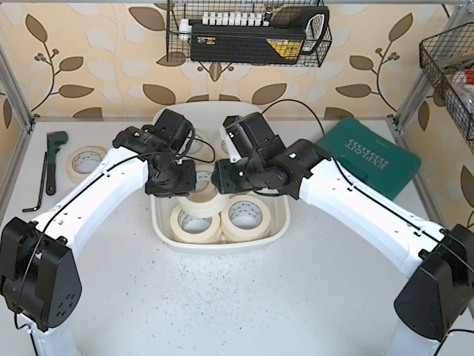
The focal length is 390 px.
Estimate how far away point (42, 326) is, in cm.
49.2
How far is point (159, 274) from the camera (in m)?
0.919
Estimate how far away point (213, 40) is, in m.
0.852
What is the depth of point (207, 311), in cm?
86.2
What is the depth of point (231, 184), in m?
0.742
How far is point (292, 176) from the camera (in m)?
0.576
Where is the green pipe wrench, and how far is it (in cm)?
(55, 139), 116.8 cm
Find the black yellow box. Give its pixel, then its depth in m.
(286, 37), 0.855 m
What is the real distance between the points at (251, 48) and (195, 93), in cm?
34.8
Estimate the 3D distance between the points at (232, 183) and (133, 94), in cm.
57.8
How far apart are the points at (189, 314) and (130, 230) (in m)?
0.250
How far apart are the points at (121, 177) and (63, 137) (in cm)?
68.5
